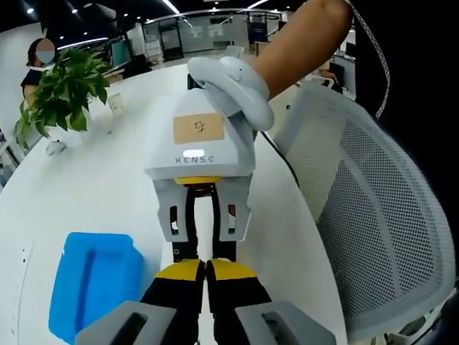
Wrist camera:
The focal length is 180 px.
Give me the longest visible dimension of the tan label near (194, 127). About 2.5 cm
